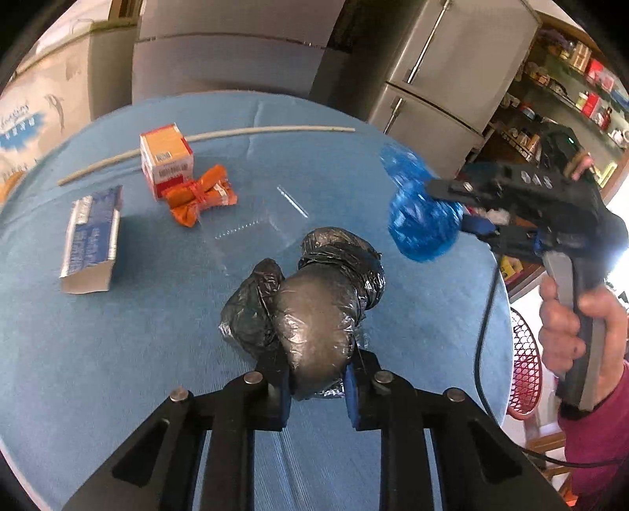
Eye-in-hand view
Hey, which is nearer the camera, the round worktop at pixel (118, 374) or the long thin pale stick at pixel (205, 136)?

The round worktop

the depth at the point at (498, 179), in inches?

4.4 inches

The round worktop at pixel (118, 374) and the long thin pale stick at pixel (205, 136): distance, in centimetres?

31.6 centimetres

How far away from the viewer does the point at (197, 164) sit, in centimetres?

24.3 centimetres

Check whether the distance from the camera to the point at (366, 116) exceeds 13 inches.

Yes

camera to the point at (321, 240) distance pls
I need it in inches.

5.4 inches

